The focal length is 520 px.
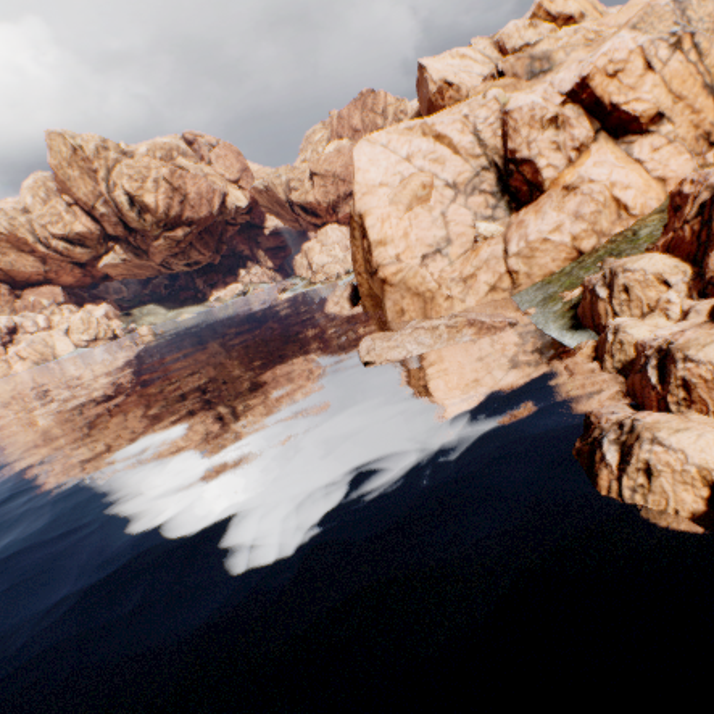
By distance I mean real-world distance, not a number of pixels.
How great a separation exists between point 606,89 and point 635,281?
34.2 metres

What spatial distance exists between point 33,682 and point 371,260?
159 feet

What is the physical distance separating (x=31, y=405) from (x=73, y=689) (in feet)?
224

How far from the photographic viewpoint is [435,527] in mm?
18742

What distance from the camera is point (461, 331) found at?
41.4m

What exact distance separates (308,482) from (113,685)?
11.6m

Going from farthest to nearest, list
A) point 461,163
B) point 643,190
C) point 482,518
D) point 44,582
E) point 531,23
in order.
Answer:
point 531,23, point 461,163, point 643,190, point 44,582, point 482,518

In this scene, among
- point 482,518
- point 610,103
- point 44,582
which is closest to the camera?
point 482,518

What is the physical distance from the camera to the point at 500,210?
202ft

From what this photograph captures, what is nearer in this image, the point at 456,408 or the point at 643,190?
the point at 456,408

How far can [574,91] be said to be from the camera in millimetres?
54568

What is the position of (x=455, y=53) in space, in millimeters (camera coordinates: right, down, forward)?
(14361, -42359, 76642)

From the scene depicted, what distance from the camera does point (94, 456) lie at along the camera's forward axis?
42059mm

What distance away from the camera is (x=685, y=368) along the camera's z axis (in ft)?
62.9

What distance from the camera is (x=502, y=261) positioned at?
5300cm

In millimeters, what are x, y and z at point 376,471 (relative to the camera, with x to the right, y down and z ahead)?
(1011, 5630, 24655)

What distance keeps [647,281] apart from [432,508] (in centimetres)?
1915

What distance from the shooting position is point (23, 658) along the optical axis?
63.6 ft

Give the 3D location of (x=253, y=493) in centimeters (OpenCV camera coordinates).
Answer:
(-518, 711, 2650)

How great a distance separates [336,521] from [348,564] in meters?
3.24

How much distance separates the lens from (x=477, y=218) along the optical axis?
61.0 metres

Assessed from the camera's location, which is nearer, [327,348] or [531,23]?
[327,348]
